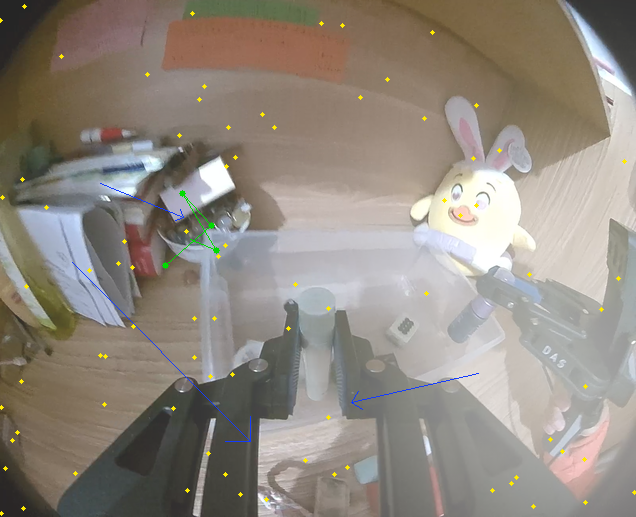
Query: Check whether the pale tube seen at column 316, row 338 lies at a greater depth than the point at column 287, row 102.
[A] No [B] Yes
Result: A
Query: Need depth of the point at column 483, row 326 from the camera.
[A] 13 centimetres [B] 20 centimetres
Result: B
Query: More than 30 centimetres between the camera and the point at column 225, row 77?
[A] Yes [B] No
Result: B
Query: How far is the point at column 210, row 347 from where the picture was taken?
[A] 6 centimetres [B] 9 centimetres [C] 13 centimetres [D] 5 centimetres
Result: C
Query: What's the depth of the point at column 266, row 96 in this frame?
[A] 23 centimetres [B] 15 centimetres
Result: A
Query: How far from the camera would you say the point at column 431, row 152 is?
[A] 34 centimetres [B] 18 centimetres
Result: A
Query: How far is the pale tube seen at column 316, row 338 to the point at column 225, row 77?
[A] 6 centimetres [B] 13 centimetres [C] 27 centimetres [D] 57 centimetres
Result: C
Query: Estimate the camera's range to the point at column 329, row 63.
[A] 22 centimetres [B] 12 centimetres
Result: A
